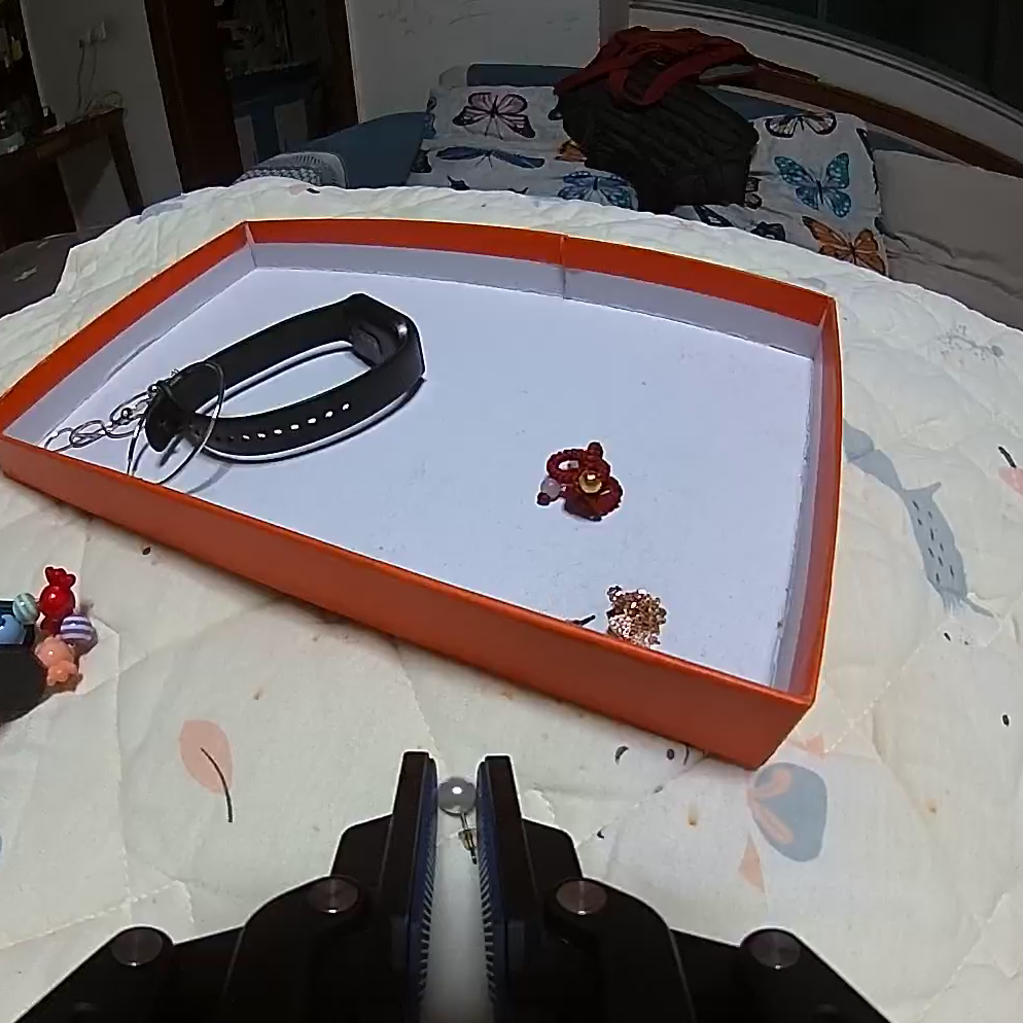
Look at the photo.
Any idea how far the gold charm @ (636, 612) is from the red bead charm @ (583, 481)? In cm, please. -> 3.9 cm.
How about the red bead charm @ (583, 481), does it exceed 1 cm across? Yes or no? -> Yes.
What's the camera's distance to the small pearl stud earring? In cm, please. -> 12.5 cm.
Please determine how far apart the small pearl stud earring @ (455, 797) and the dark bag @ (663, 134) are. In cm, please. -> 157.3 cm.
